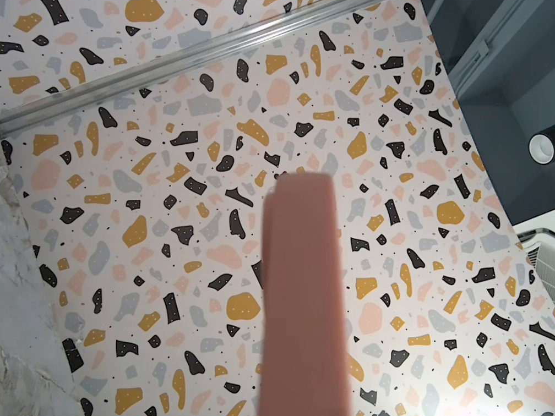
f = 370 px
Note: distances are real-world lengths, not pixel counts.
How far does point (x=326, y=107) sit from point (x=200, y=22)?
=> Approximately 0.301 m
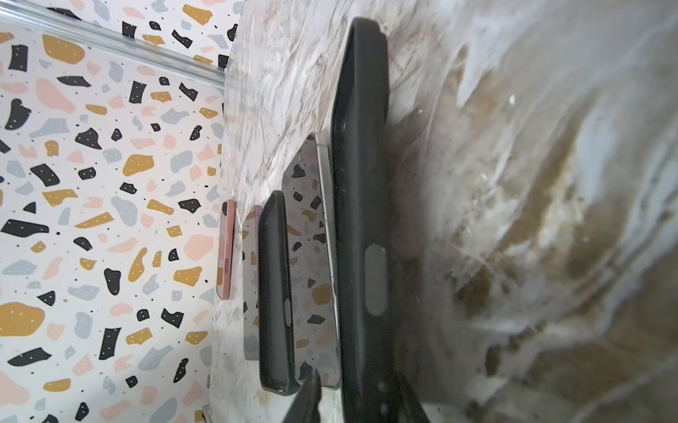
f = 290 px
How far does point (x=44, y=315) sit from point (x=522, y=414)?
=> Approximately 0.741 m
